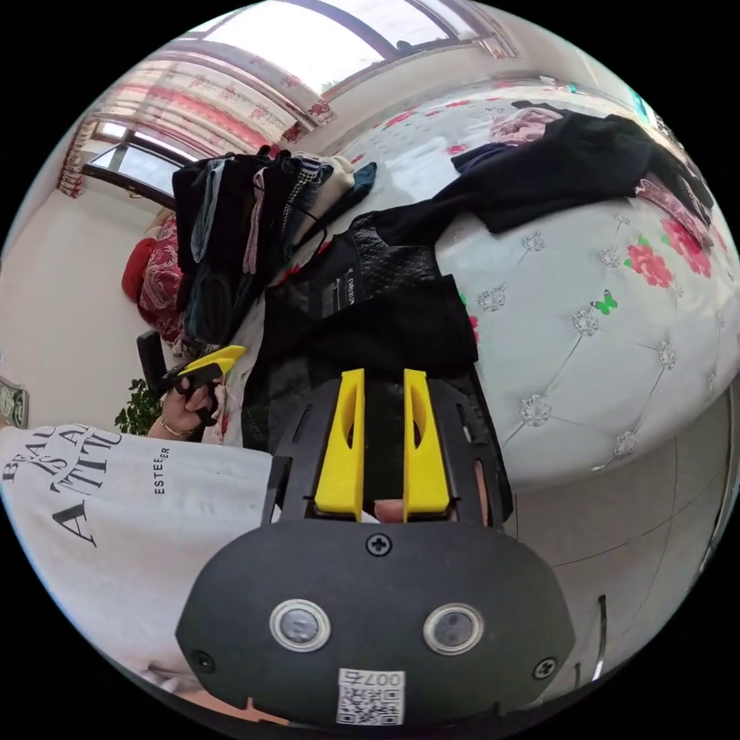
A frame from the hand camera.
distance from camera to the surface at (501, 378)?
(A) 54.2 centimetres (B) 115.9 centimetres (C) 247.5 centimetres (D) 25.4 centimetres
D
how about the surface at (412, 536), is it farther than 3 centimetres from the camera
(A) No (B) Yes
B
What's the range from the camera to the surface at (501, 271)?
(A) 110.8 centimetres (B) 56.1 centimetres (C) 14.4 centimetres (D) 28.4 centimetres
D
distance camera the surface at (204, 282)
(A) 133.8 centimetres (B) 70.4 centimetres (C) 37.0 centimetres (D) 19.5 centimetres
B
